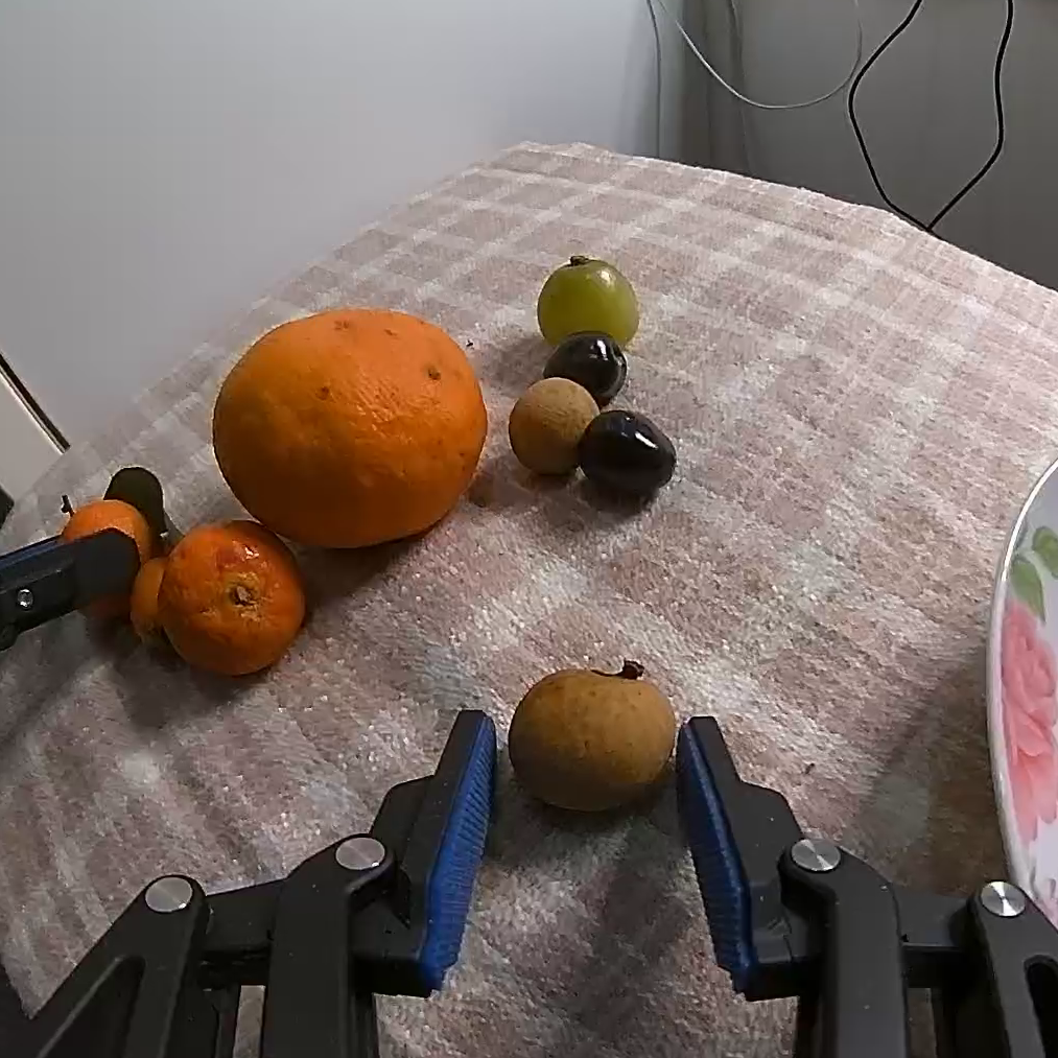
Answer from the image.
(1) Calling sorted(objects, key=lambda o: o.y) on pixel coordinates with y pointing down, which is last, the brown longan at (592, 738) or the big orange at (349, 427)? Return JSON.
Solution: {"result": "the brown longan"}
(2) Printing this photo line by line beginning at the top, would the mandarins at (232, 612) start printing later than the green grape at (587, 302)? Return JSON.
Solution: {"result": "yes"}
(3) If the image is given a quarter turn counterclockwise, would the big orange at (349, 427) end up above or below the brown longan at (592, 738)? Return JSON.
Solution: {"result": "below"}
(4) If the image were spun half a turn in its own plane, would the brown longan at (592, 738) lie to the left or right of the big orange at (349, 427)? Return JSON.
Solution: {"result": "left"}
